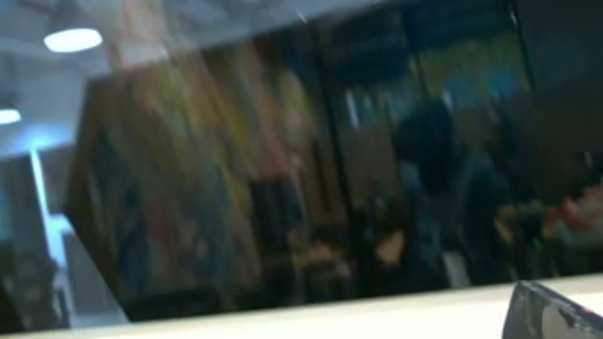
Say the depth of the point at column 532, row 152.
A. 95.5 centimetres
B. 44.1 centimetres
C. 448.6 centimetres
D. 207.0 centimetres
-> A
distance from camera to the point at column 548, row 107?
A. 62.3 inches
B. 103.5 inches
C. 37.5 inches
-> C
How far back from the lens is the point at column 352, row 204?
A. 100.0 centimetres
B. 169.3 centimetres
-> A
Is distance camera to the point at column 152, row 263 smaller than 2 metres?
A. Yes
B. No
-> A
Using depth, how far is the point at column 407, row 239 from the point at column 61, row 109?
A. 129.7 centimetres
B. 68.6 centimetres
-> B
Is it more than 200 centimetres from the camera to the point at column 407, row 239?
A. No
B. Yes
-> A
